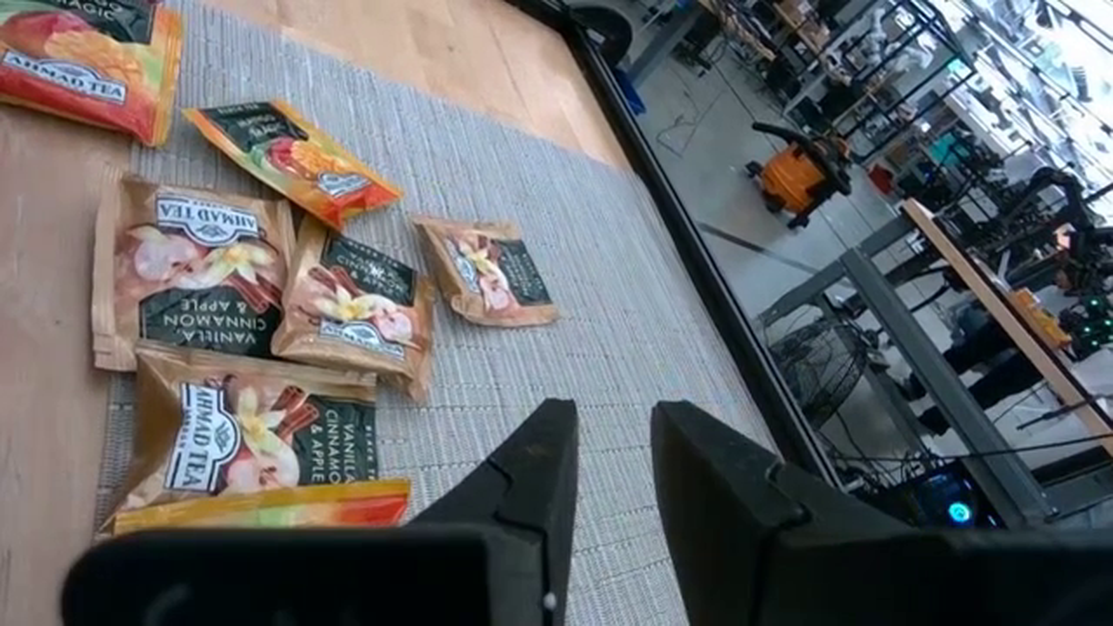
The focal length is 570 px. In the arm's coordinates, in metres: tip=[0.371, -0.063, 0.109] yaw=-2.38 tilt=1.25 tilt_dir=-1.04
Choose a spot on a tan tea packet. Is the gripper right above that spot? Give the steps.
Tan tea packet: pixel (357, 324)
Where the gripper would land: (379, 600)
Offset right in the picture ≈ -0.037 m
Offset up in the picture ≈ 0.092 m
Picture right, in the arm's axes = (cos(yaw), sin(yaw)) = (cos(-2.38), sin(-2.38)) = (-0.724, -0.690)
Picture up, in the arm's axes = (-sin(yaw), cos(yaw)) = (0.690, -0.724)
Move = offset right · picture right + offset up · picture up = -0.037 · (-0.724, -0.690) + 0.092 · (0.690, -0.724) = (0.090, -0.041) m
Goal = tip + move = (0.371, -0.063) + (0.090, -0.041) = (0.461, -0.104) m
Length of the move = √(0.090² + (-0.041)²) = 0.099 m
Lined up (within 0.02 m)? 0.099 ≥ 0.02, so no
